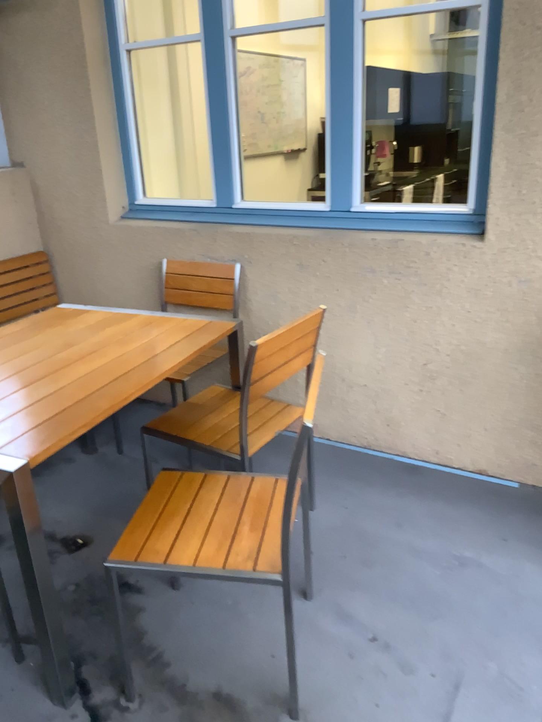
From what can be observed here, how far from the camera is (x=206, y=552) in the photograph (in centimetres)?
150

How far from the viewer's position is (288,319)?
9.30 feet

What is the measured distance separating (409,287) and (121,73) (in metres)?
1.84

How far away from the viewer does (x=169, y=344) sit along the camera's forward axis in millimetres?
2119

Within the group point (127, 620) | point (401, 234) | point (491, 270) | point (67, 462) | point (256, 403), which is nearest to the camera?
point (127, 620)

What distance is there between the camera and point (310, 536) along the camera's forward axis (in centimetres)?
226

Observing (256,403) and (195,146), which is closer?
(256,403)

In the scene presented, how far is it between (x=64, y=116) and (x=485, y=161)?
212 centimetres

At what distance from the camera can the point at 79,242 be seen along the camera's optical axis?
3359 mm

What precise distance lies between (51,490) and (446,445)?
5.67 ft

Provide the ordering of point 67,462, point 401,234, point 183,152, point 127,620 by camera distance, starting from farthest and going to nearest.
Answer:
point 183,152 → point 67,462 → point 401,234 → point 127,620

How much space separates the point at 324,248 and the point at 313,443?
94 centimetres

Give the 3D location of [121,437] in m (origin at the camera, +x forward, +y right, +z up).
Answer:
(3.07, -0.75, -0.43)

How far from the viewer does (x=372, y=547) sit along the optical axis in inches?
85.8

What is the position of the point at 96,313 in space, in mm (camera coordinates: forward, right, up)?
(2510, -721, 166)

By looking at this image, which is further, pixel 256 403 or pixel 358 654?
pixel 256 403

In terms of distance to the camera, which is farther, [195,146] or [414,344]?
[195,146]

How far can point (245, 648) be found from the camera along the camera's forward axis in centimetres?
177

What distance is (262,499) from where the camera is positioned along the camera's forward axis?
1.71 meters

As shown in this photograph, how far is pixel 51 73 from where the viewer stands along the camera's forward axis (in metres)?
3.06

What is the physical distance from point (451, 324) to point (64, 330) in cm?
152

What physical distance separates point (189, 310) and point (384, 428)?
1.10 metres

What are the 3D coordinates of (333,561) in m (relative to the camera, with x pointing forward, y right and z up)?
(2.12, 0.22, -0.73)
